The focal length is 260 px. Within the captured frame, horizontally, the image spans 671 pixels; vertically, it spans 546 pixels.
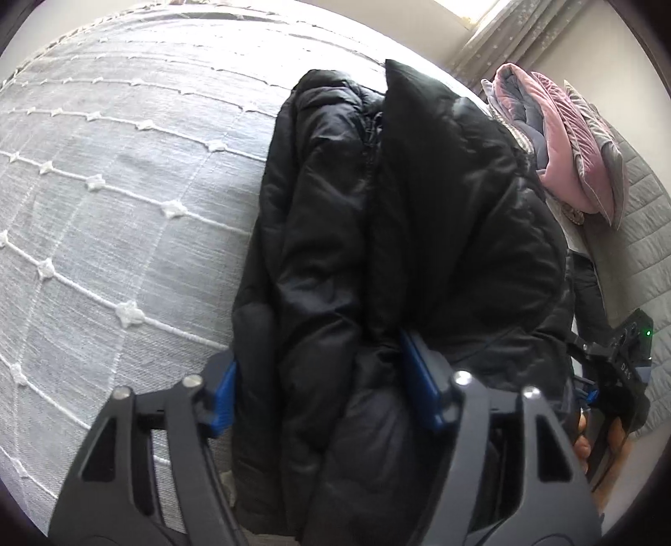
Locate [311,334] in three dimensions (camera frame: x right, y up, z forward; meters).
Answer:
(-0.005, -0.023, 0.089)

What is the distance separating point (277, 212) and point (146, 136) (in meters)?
0.158

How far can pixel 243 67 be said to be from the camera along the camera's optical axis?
0.242m

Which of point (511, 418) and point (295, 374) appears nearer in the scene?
point (511, 418)

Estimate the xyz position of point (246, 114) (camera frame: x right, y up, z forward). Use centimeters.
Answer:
(-7.6, 14.5, 20.3)

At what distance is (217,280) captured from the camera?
0.134 meters

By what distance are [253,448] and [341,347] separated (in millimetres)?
58

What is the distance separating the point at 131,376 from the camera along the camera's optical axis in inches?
3.77

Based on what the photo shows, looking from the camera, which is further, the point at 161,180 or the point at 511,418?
the point at 161,180

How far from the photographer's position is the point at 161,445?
0.275ft

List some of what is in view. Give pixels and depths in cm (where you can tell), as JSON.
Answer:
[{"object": "grey bedspread", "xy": [125, 189], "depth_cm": 13.6}, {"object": "grey quilted headboard", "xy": [646, 234]}, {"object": "black puffer jacket", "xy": [399, 234], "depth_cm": 10.2}]

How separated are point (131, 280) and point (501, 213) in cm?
19.0

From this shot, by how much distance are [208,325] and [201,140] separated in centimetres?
14.6

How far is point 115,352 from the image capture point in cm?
9.7

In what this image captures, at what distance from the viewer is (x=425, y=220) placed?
0.324 feet

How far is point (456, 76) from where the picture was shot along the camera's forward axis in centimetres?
148.2

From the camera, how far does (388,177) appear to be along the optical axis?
10.2 cm
